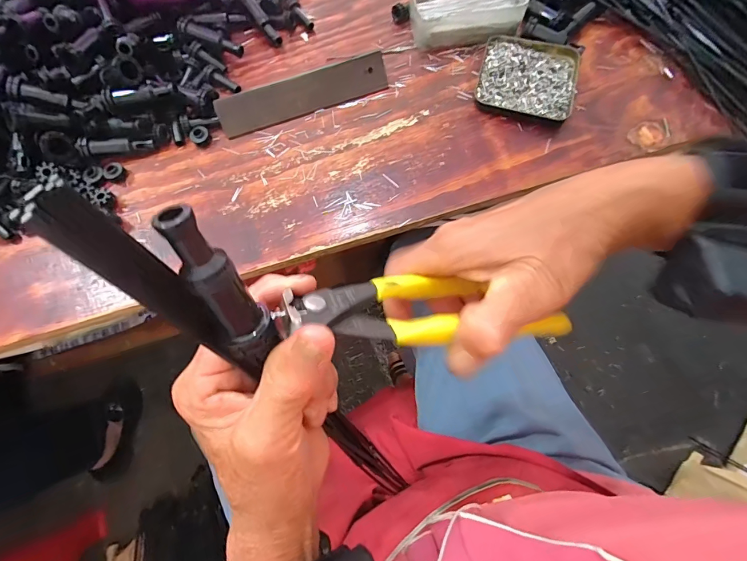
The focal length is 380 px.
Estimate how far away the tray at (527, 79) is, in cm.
39.8
